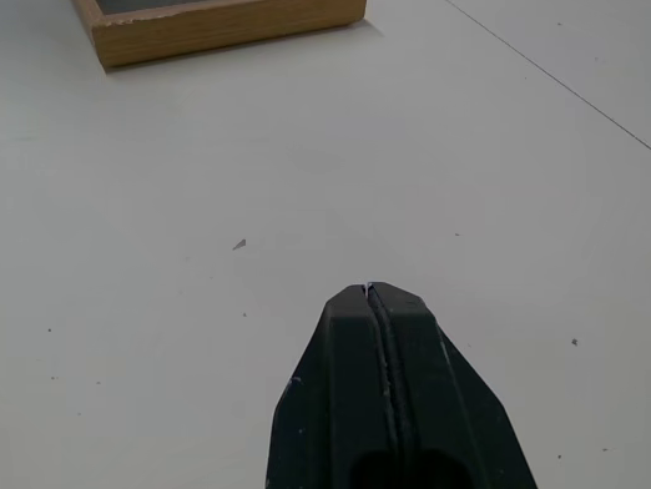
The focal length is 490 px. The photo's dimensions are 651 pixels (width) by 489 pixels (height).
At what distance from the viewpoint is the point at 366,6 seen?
31.2 centimetres

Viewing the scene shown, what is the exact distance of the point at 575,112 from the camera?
0.931 feet

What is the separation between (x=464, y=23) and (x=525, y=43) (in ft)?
0.142

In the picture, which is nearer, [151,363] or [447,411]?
[447,411]

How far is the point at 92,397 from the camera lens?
0.151 m

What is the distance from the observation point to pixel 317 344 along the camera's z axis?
0.076 metres

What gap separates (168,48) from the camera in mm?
269

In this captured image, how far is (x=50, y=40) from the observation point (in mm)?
277

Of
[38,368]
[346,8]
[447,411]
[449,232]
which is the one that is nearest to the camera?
[447,411]

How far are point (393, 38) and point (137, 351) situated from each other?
0.251 m

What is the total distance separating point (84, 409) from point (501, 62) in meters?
0.296

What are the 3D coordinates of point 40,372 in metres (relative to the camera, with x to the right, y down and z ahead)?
(-0.091, 0.041, 0.154)

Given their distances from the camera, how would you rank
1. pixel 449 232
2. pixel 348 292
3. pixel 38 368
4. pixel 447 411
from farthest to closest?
1. pixel 449 232
2. pixel 38 368
3. pixel 348 292
4. pixel 447 411

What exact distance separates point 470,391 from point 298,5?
0.901 feet

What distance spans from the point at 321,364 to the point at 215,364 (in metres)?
0.100

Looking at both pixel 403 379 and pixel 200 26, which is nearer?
pixel 403 379

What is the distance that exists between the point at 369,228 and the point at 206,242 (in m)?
0.068

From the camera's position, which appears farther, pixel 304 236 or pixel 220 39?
pixel 220 39

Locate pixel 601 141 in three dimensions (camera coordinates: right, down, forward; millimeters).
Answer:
(150, -56, 268)

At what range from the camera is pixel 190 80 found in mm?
265

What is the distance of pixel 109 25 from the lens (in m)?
0.247

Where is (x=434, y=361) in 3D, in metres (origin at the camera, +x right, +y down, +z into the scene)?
(0.015, 0.016, 0.068)

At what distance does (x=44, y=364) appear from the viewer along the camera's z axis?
0.513 feet
